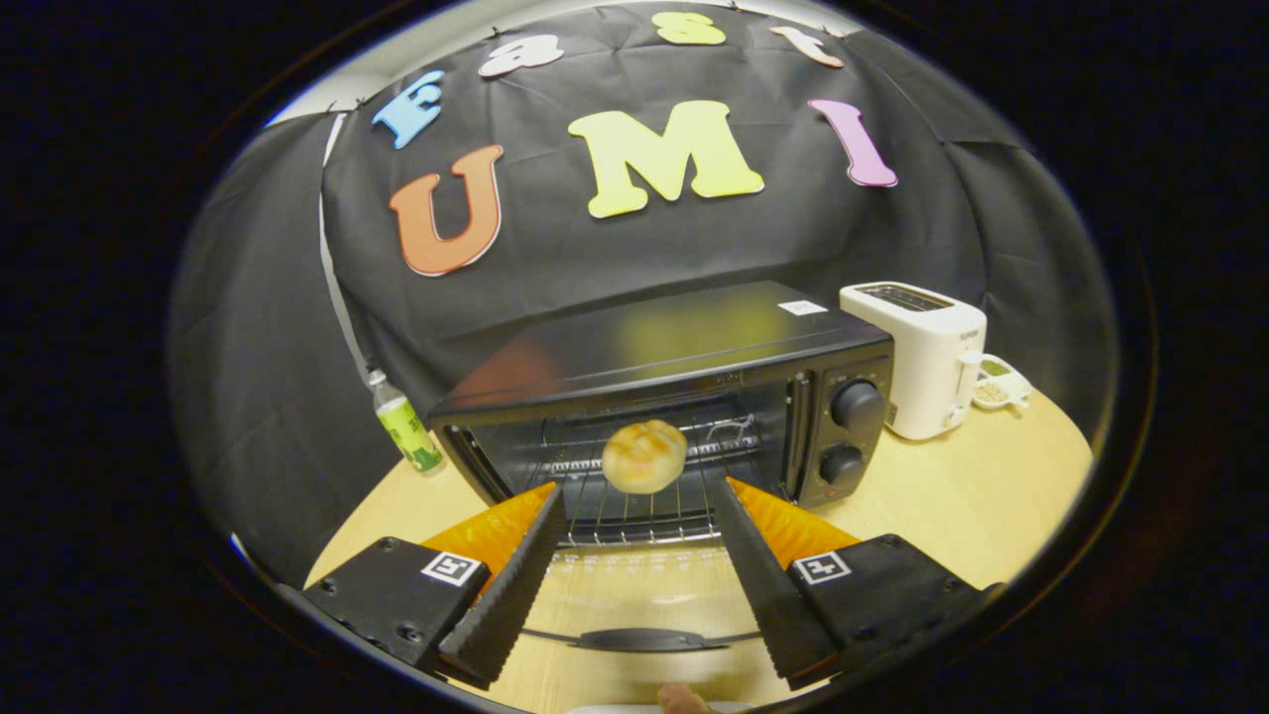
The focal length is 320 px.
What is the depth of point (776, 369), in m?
0.166
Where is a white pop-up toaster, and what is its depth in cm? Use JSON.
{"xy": [917, 362], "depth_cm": 23.2}
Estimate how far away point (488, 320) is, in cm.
58.2
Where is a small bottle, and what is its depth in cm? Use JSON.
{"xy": [404, 421], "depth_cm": 38.1}
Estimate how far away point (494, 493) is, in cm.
23.4
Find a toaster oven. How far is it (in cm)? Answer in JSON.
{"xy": [664, 397], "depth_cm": 17.5}
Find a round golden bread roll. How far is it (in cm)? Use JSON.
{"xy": [643, 456], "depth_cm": 22.8}
